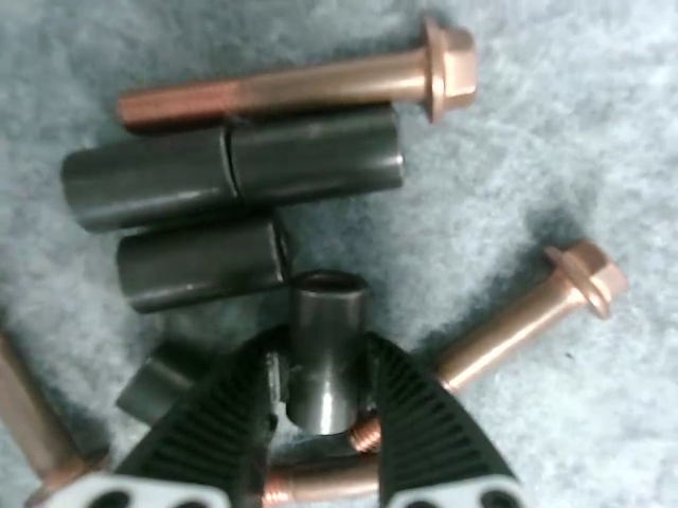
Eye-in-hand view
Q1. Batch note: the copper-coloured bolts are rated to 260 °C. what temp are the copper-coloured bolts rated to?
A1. They're rated to 260 °C.

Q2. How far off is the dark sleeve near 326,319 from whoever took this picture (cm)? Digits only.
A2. 10

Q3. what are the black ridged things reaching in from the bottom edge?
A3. Those are the gripper's fingers.

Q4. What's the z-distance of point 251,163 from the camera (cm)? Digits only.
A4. 9

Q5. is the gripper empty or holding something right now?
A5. It has a part between its fingers.

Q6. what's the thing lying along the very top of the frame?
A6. It's a copper-coloured flanged hex bolt.

